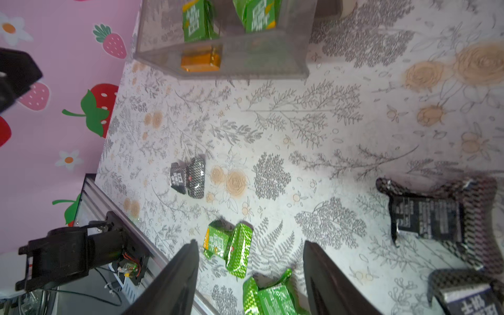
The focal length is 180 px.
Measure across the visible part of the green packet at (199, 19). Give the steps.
True span ≈ 3.8 cm
Edges: (182, 22), (212, 18)
Apparent span = √((212 - 182)² + (22 - 18)²) = 30 px
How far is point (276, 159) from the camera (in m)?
0.251
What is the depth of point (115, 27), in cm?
54.6
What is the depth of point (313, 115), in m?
0.232
